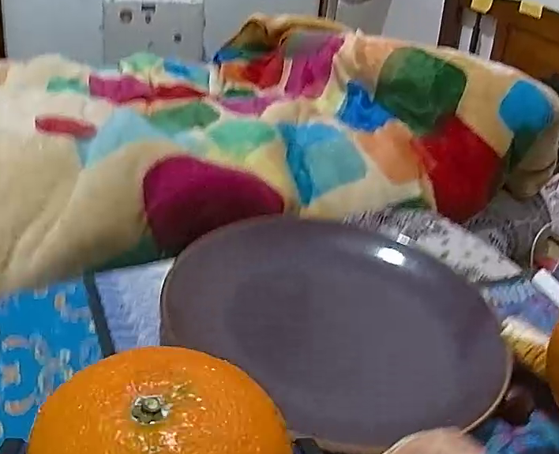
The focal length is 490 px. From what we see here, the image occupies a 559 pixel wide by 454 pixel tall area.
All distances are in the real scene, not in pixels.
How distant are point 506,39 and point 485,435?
5.101 ft

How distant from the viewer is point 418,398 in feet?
0.73

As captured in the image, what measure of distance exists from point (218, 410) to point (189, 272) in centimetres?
18.1

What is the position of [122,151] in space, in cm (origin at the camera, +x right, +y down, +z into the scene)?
(-14.9, -7.7, 45.7)

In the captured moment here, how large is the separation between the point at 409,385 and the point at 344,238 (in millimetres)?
126

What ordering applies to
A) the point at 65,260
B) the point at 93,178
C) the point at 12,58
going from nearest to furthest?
the point at 65,260, the point at 93,178, the point at 12,58

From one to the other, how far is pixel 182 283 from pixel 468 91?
60.4 centimetres

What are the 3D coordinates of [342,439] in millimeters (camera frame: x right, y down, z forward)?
(29, 85, 185)

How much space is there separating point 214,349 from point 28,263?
0.26 metres

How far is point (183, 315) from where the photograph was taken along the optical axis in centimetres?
23.9

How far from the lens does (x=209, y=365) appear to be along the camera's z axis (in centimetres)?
10.4

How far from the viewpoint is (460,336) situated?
265 millimetres

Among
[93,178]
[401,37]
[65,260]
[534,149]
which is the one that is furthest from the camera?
[401,37]

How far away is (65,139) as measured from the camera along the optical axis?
521 mm

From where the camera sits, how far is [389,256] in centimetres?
32.3

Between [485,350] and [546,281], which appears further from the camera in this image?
[546,281]

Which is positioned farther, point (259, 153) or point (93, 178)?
point (259, 153)

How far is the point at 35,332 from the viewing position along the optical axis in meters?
0.23

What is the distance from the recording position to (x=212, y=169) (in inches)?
18.35

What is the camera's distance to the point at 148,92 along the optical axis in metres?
0.89

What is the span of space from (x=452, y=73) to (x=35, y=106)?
63.4 cm

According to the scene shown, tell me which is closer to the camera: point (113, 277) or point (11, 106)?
point (113, 277)

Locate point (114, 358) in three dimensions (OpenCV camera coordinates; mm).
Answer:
(-37, 30, 103)
